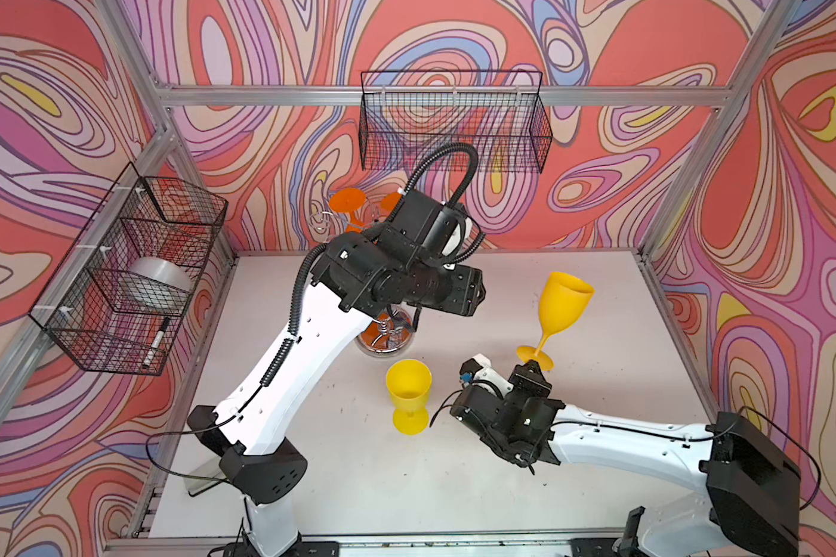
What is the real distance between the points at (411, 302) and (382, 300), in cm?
11.4
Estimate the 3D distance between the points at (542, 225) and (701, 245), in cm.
38.4
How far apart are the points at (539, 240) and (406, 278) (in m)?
0.898
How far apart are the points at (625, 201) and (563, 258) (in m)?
0.218
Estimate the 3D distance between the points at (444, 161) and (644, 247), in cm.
64.8
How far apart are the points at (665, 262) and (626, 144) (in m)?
0.368
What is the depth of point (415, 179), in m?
0.482
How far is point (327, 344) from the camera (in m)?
0.438
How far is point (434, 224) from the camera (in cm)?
48.4
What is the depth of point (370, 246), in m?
0.463
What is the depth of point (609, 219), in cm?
122.1
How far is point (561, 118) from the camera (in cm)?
100.3
